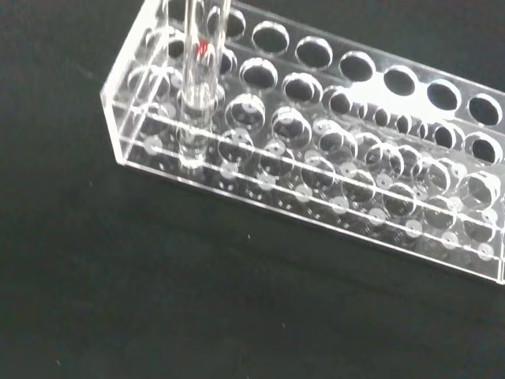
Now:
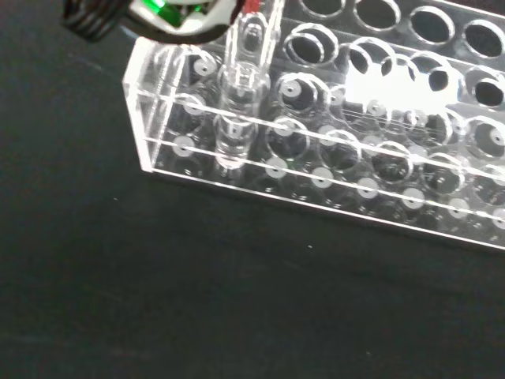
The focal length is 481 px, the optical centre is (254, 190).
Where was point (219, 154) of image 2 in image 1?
[181, 155]
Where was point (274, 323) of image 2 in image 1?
[212, 296]
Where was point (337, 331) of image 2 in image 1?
[262, 306]
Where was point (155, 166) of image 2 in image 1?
[127, 159]
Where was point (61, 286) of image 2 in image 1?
[41, 250]
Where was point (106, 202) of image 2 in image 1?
[84, 186]
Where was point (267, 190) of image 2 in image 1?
[221, 188]
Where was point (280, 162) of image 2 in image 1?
[230, 166]
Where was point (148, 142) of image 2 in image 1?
[122, 142]
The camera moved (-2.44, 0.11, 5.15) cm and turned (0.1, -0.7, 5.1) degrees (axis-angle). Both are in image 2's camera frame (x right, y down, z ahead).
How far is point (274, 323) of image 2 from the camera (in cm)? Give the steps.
Match in image 1: (212, 296)
Lens distortion: small
Without the rotation = (212, 296) rotated by (-0.1, 0.7, -5.1) degrees = (228, 300)
Disparity in x = 228 - 274 = -46 px
Pixels from centre = 228 - 254 = -26 px
Depth = (focal length · move right - pixels from centre · move ahead) / disparity = (481 · (-2.44) - (-26) · 5.15) / (-46) = (-1173.64 - (-133.9)) / (-46) = -1039.74 / (-46) = 22.6 cm
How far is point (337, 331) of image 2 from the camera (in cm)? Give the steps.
Match in image 1: (262, 306)
Lens distortion: small
Without the rotation = (262, 306) rotated by (-0.1, 0.7, -5.1) degrees = (278, 306)
Disparity in x = 278 - 337 = -59 px
Pixels from centre = 278 - 254 = 24 px
Depth = (focal length · move right - pixels from centre · move ahead) / disparity = (481 · (-2.44) - 24 · 5.15) / (-59) = (-1173.64 - 123.6) / (-59) = -1297.24 / (-59) = 22.0 cm
